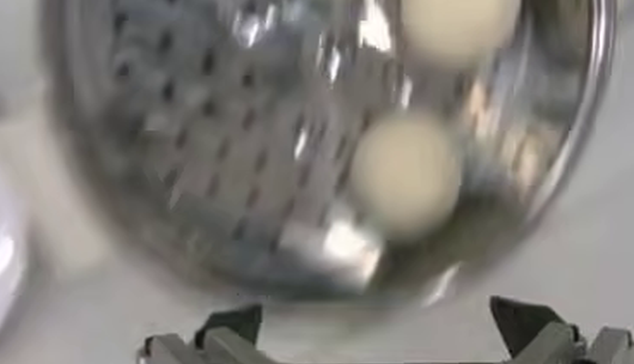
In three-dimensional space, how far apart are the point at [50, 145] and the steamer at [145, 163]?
7.0 centimetres

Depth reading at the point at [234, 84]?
About 33.1 centimetres from the camera.

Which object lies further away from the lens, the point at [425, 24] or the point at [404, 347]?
The point at [404, 347], it's more distant.

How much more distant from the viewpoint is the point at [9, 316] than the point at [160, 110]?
15.3 centimetres farther.

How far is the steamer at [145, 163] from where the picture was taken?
It's roughly 32.9 centimetres from the lens.

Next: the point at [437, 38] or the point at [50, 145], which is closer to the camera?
Should be the point at [50, 145].

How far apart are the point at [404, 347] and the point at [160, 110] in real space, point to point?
The distance is about 39.7 centimetres.

